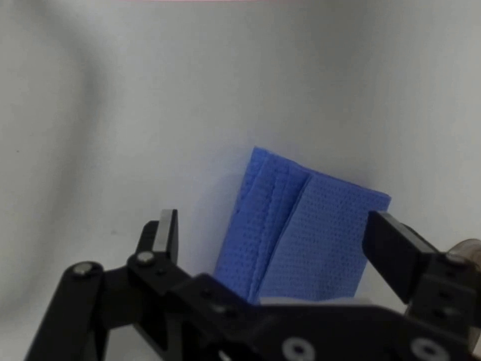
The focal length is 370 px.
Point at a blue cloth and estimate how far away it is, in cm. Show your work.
Location: (290, 256)
Opposite edges: (276, 295), (322, 174)
Size in pixels = √((322 − 276)² + (295 − 174)²) = 129 px
Physical size ≈ 7.6 cm
Depth = focal length × physical size / size in pixels = 370 × 7.6 / 129 = 21.8 cm
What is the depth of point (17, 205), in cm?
14.1
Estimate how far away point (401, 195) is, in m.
0.280
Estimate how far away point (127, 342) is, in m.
0.180
